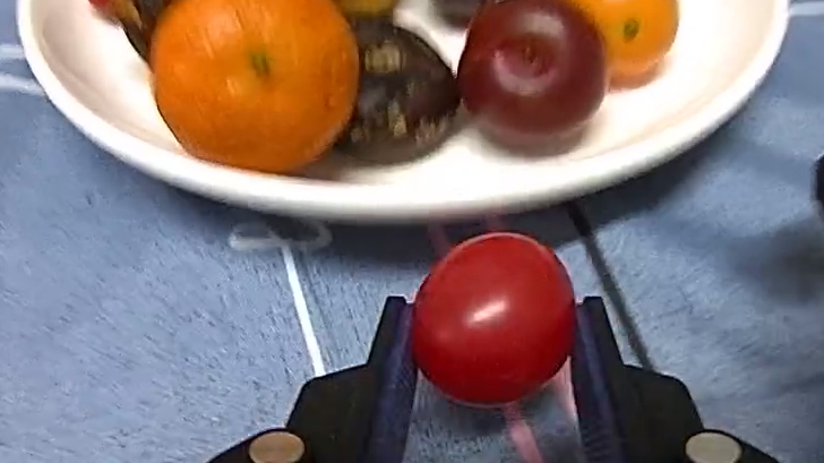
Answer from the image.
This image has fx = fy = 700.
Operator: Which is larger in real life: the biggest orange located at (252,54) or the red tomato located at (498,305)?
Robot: The biggest orange.
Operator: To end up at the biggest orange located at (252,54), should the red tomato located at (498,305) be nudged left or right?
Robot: Left.
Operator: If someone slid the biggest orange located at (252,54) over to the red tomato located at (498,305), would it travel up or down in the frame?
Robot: Down.
